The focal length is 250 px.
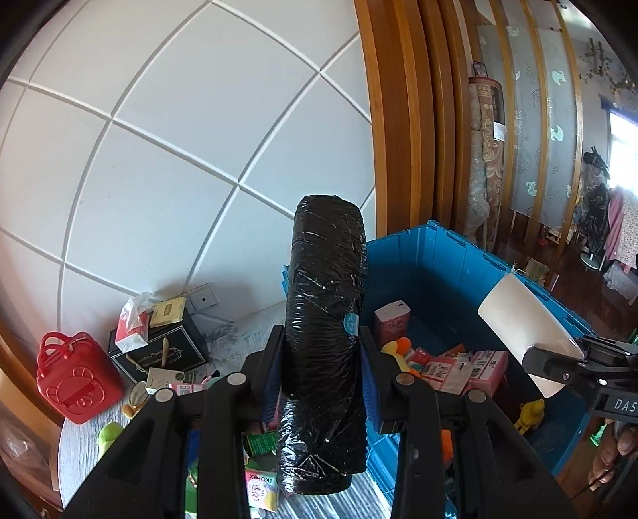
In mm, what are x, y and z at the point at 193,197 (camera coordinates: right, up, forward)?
(-333, 196, 576)

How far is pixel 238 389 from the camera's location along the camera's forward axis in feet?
0.23

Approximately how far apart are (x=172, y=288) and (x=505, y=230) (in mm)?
1760

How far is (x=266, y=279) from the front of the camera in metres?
0.80

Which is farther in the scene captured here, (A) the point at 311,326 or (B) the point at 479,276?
(B) the point at 479,276

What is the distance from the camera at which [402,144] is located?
68.2 centimetres

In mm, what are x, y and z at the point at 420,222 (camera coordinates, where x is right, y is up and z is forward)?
(368, 175, 828)

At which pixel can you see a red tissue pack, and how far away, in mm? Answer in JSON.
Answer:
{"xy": [131, 323], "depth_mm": 483}

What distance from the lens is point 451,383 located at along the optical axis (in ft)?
1.23

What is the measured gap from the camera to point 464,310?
0.53 meters

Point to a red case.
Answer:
(75, 379)

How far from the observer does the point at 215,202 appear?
612mm

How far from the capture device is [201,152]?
0.53 meters

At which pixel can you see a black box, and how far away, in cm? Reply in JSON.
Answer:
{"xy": [159, 351], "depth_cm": 55.4}

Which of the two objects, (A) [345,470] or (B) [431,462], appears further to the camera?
(A) [345,470]

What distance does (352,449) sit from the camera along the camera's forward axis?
8.2 centimetres

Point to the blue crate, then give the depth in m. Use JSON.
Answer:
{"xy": [450, 263], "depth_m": 0.549}

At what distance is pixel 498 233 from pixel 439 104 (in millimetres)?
944

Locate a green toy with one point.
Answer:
(110, 435)

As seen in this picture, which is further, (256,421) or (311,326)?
(311,326)

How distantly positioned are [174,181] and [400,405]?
2.196 ft

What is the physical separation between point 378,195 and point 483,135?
0.71 metres
